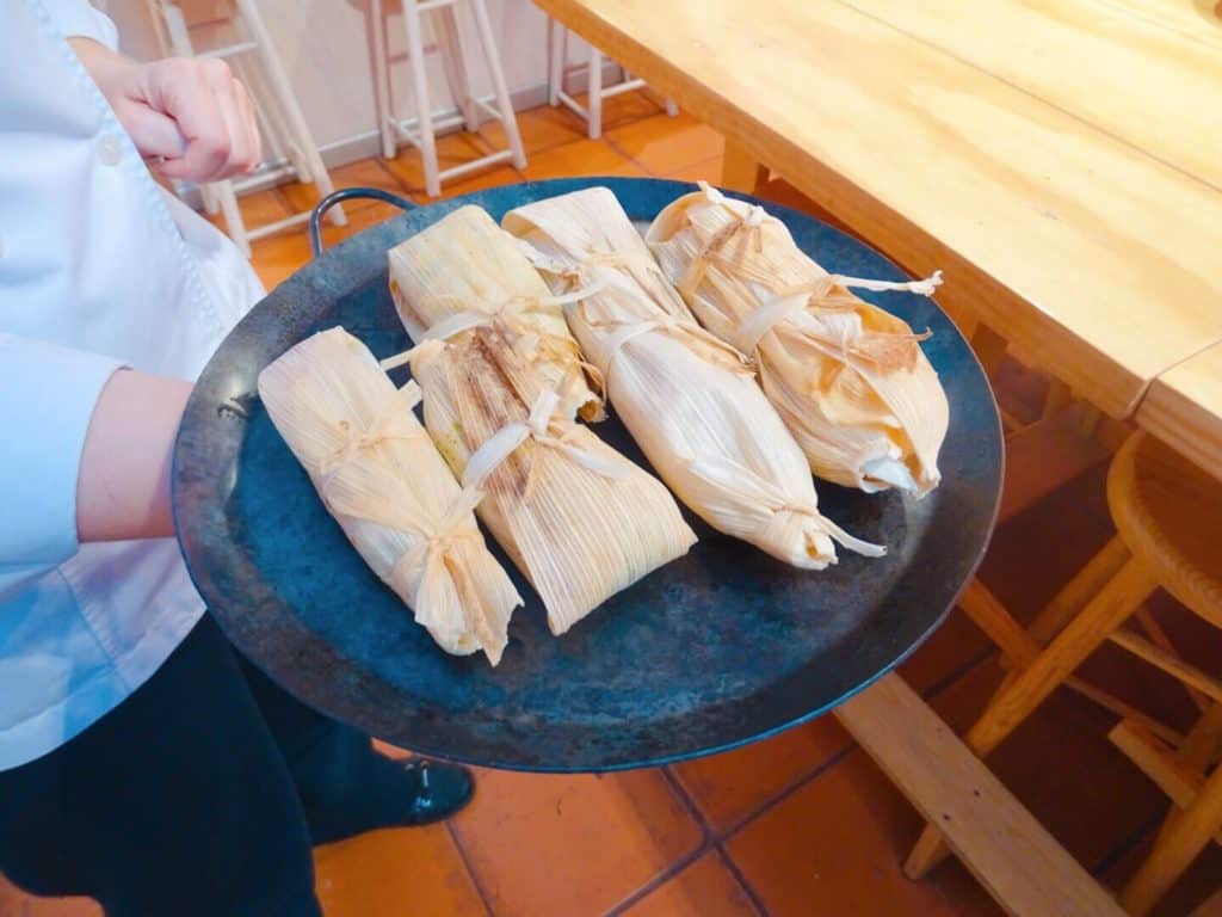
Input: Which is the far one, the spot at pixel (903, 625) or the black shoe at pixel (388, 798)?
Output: the black shoe at pixel (388, 798)
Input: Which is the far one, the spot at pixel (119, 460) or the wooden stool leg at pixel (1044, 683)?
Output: the wooden stool leg at pixel (1044, 683)
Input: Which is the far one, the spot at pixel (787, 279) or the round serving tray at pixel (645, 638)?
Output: the spot at pixel (787, 279)
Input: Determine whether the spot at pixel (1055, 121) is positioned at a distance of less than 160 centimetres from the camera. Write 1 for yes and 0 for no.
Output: 1
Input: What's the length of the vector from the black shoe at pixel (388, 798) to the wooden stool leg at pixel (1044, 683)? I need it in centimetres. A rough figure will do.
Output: approx. 65 centimetres
